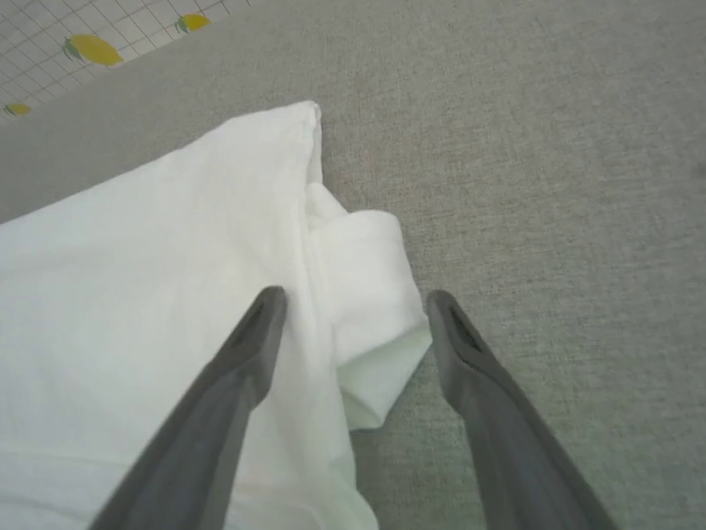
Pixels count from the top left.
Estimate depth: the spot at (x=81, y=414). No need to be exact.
6 inches
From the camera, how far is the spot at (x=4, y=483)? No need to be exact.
6 inches
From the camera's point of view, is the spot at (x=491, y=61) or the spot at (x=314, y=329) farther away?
The spot at (x=491, y=61)
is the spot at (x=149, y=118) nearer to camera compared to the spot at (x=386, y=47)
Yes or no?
No
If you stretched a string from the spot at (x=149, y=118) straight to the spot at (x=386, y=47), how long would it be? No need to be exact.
7 inches
